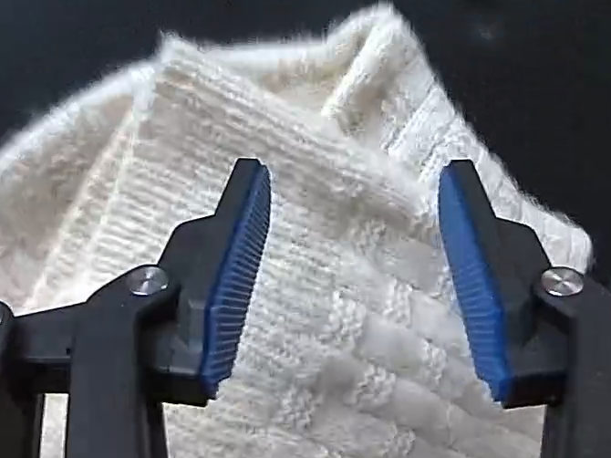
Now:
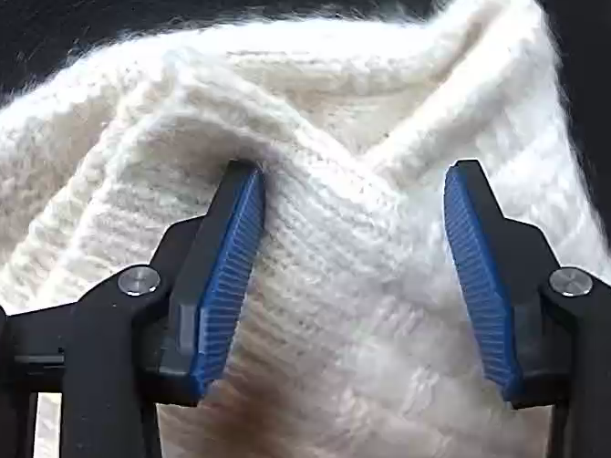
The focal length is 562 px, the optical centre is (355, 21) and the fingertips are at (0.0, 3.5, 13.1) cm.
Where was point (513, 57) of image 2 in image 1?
[386, 44]
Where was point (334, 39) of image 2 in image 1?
[268, 50]
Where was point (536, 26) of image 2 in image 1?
[400, 27]
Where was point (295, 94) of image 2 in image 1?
[263, 86]
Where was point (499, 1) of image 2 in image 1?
[372, 16]
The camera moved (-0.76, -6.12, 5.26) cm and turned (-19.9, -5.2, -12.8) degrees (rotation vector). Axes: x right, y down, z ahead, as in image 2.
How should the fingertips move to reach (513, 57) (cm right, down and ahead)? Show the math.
In image 1: (386, 44)
Lens distortion: small
With the camera's turn undone = (386, 44) rotated by (19.9, 5.2, 12.8) degrees = (457, -143)
Parallax in y = -143 - 57 = -200 px
Pixels from centre = -143 - 21 = -164 px
Depth = (focal length * move down - pixels from centre * move ahead) / parallax = (562 * (-6.12) - (-164) * 5.26) / (-200) = (-3439.44 - (-862.64)) / (-200) = -2576.8 / (-200) = 12.9 cm
Right of the camera = (x - centre x) * depth / focal length = (513 - 355) * 12.9 / 562 = 3.6 cm
Down from the camera = (y - centre y) * depth / focal length = (57 - 21) * 12.9 / 562 = 0.8 cm
Offset = (right, down, depth) - fingertips = (3.6, 0.8, 12.9) - (0.0, 3.5, 13.1) = (3.6, -2.7, -0.2) cm
Would the fingertips close on that exact spot? no
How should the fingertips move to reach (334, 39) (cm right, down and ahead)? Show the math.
In image 1: (268, 50)
Lens distortion: small
With the camera's turn undone = (268, 50) rotated by (19.9, 5.2, 12.8) degrees = (335, -163)
Parallax in y = -163 - 39 = -202 px
Pixels from centre = -163 - 21 = -184 px
Depth = (focal length * move down - pixels from centre * move ahead) / parallax = (562 * (-6.12) - (-184) * 5.26) / (-202) = (-3439.44 - (-967.84)) / (-202) = -2471.6 / (-202) = 12.2 cm
Right of the camera = (x - centre x) * depth / focal length = (334 - 355) * 12.2 / 562 = -0.5 cm
Down from the camera = (y - centre y) * depth / focal length = (39 - 21) * 12.2 / 562 = 0.4 cm
Offset = (right, down, depth) - fingertips = (-0.5, 0.4, 12.2) - (0.0, 3.5, 13.1) = (-0.5, -3.1, -0.9) cm
Would the fingertips close on that exact spot? no
